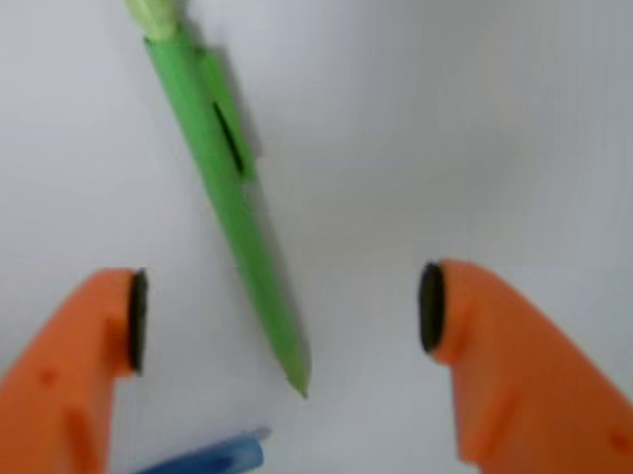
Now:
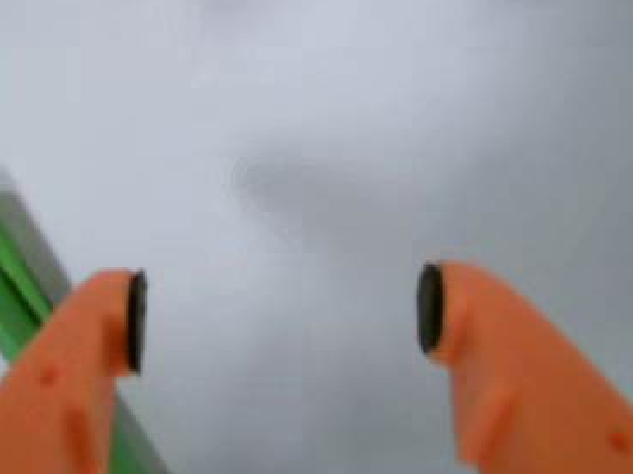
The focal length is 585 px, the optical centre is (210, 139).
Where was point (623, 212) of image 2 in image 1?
[379, 117]
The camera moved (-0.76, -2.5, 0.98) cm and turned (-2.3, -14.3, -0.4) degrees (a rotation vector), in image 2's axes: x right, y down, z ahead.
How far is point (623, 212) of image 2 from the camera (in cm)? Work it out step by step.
Match in image 1: (379, 117)
Lens distortion: small
Without the rotation = (379, 117) rotated by (2.3, 14.3, 0.4) degrees = (554, 91)
Disparity in y = 91 - 212 = -121 px
Pixels from centre = 91 - 139 = -48 px
Depth = (focal length * move down - pixels from centre * move ahead) / disparity = (585 * (-2.5) - (-48) * 0.98) / (-121) = (-1462.5 - (-47.04)) / (-121) = -1415.46 / (-121) = 11.7 cm
